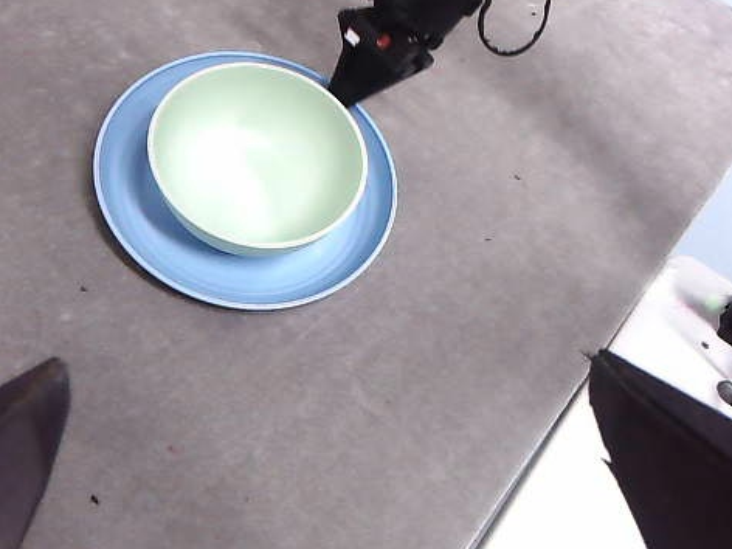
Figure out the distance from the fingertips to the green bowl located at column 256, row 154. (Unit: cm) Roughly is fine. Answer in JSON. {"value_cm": 40}
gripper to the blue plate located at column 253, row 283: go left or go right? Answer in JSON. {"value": "left"}
